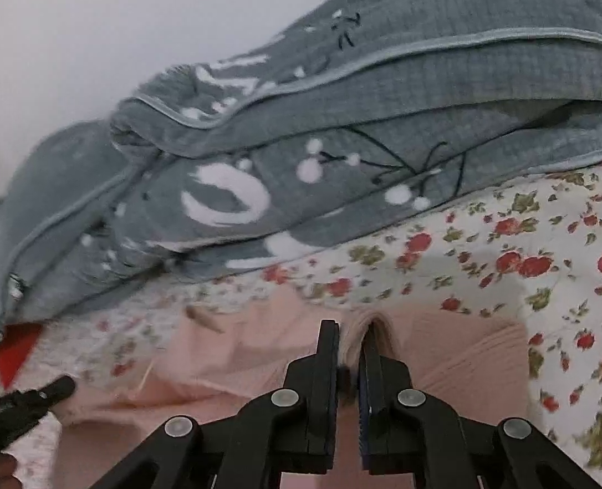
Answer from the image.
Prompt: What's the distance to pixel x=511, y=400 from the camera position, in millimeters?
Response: I'd estimate 117 mm.

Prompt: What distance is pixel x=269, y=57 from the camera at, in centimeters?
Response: The depth is 38.0 cm.

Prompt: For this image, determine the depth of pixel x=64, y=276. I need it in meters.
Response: Maybe 0.454 m.

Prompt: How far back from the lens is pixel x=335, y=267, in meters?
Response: 0.295 m or so.

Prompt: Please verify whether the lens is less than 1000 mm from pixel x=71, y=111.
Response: Yes

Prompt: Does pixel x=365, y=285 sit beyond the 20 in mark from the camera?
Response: No

